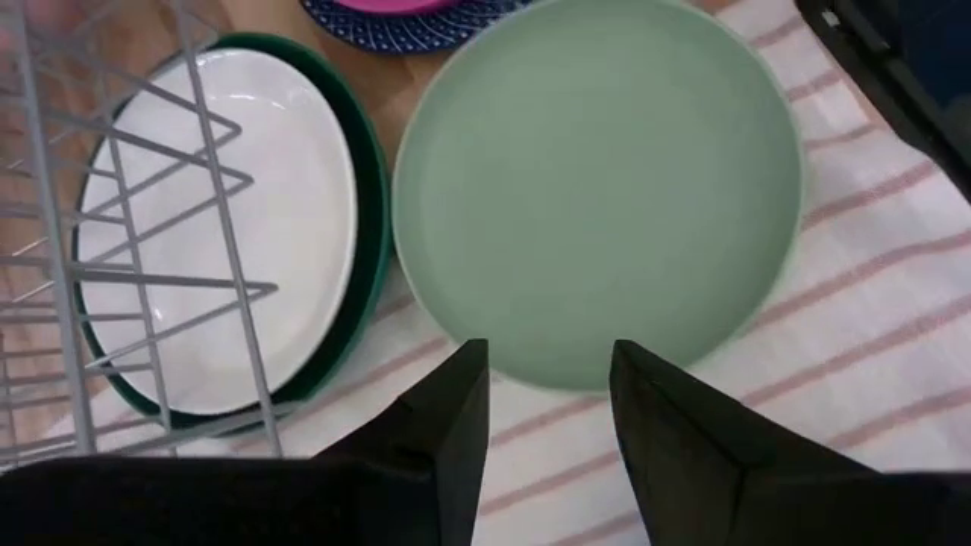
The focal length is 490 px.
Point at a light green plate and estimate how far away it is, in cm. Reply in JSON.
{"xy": [598, 194], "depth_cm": 25.6}
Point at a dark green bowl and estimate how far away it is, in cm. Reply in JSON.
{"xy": [372, 251], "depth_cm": 28.2}
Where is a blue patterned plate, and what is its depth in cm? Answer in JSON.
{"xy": [436, 31], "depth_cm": 28.2}
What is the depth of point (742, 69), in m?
0.222
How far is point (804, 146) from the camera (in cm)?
23.3
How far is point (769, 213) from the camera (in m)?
0.220
